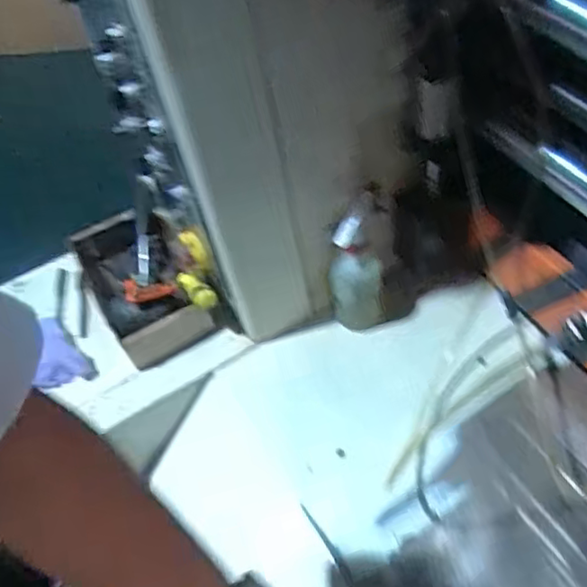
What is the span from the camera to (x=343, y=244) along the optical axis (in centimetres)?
80.7

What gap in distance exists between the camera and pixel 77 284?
104.5 centimetres

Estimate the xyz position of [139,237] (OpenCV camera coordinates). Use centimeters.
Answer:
(-24.3, -9.1, 105.2)

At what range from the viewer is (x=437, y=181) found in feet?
2.788

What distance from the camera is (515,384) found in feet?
2.747

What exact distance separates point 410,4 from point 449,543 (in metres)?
0.594

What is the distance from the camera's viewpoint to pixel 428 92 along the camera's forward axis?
718mm

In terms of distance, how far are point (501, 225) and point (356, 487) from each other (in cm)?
41.0

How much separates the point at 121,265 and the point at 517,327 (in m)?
0.641

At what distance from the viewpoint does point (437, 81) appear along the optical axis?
704 mm

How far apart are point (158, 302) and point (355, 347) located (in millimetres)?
286

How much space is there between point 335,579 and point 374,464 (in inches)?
5.51

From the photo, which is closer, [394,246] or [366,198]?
[366,198]

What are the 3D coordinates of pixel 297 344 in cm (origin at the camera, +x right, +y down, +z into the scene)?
(0.8, 7.3, 93.2)

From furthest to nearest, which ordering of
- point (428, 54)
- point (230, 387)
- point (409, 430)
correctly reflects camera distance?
point (230, 387) → point (409, 430) → point (428, 54)

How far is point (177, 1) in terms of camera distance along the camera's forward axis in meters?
0.909

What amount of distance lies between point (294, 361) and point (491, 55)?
1.570ft

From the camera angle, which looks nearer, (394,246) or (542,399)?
(542,399)

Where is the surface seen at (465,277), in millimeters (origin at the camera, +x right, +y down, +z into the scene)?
(272, -25, 989)

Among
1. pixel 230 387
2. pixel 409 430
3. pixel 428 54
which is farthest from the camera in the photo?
pixel 230 387

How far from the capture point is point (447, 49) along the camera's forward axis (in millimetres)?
668

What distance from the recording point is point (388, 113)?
0.748 m

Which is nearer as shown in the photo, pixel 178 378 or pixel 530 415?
pixel 530 415
